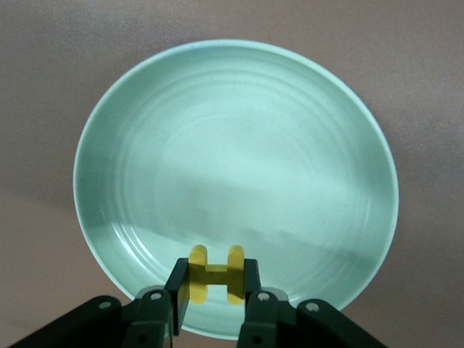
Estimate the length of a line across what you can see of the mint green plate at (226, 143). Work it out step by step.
True size ≈ 18.9 cm
Edge pixels: (75, 163), (396, 180)
Size in pixels = √((396 − 75)² + (180 − 163)²) = 321 px
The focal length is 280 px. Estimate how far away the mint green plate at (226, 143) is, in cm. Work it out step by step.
Distance from the camera = focal length × true size ÷ size in pixels = 280 × 18.9 ÷ 321 = 16.5 cm
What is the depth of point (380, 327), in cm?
21.8
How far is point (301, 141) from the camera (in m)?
0.176
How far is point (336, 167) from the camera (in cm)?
17.7
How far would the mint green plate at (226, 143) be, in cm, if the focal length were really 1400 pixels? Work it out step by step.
Distance from the camera = focal length × true size ÷ size in pixels = 1400 × 18.9 ÷ 321 = 82.4 cm
